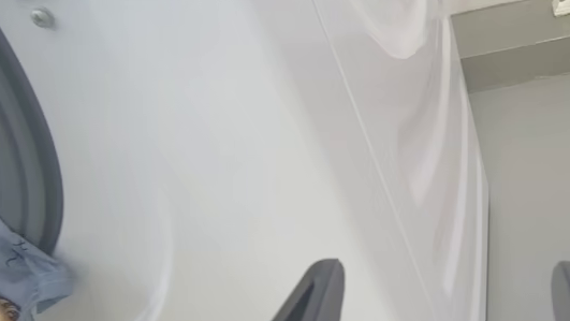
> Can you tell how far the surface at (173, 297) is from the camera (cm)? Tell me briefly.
The range from the camera to the surface at (173, 297) is 30.2 cm.
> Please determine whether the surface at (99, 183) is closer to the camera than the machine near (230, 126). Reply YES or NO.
NO
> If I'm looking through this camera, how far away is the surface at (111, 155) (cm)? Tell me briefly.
The z-distance from the camera to the surface at (111, 155) is 27.9 cm.
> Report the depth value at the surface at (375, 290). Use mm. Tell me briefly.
The camera sees the surface at (375, 290) at a depth of 255 mm.
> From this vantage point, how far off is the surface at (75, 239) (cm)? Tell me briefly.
The z-distance from the camera to the surface at (75, 239) is 33.1 cm.
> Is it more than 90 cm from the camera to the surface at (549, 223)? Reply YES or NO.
NO
